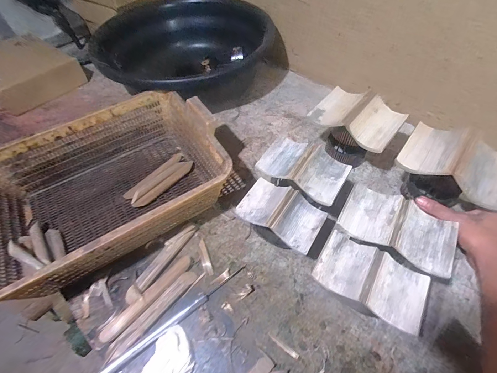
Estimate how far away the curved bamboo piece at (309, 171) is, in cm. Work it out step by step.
Opposite edges: (269, 146), (342, 185)
True span ≈ 12.9 cm
Apparent span = √((342 − 269)² + (185 − 146)²) = 83 px
Focal length ≈ 260 px
Depth = focal length × true span / apparent span = 260 × 12.9 / 83 = 40.4 cm
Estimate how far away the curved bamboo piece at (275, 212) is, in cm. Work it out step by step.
Opposite edges: (247, 192), (318, 235)
True span ≈ 13.2 cm
Apparent span = √((318 − 247)² + (235 − 192)²) = 83 px
Depth = focal length × true span / apparent span = 260 × 13.2 / 83 = 41.3 cm
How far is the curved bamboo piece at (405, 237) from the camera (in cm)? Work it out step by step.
Opposite edges: (346, 201), (455, 254)
True span ≈ 15.9 cm
Apparent span = √((455 − 346)² + (254 − 201)²) = 121 px
Depth = focal length × true span / apparent span = 260 × 15.9 / 121 = 34.2 cm
